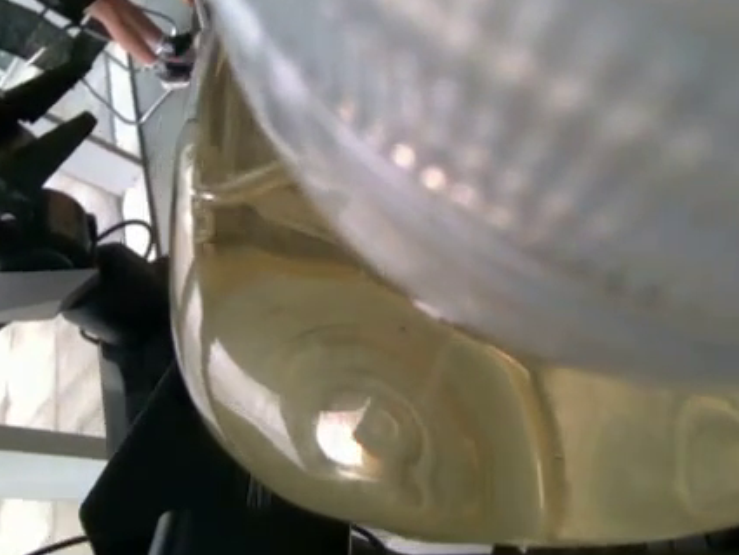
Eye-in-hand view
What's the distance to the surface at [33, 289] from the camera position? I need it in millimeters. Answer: The camera is 413 millimeters from the surface at [33, 289].
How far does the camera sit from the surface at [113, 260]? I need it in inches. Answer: It's roughly 18.1 inches from the lens.
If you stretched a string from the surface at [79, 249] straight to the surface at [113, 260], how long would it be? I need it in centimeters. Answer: About 3.9 centimeters apart.
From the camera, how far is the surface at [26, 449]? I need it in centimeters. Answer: About 118.7 centimeters from the camera.
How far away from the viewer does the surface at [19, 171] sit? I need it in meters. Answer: Approximately 0.355 meters.
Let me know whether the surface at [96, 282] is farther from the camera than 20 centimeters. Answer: yes
